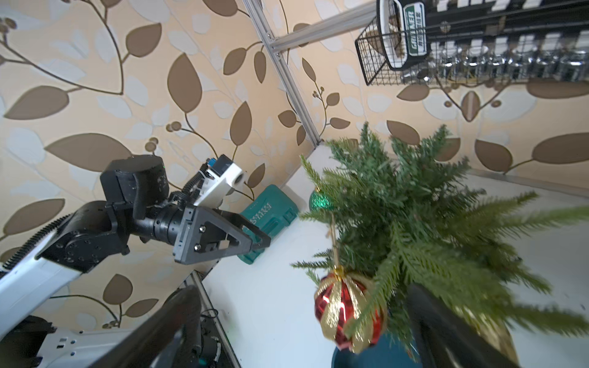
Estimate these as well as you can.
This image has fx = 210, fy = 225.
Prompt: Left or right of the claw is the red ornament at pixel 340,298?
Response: That's right.

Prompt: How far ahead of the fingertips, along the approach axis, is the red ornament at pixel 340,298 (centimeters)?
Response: 6.9 cm from the fingertips.

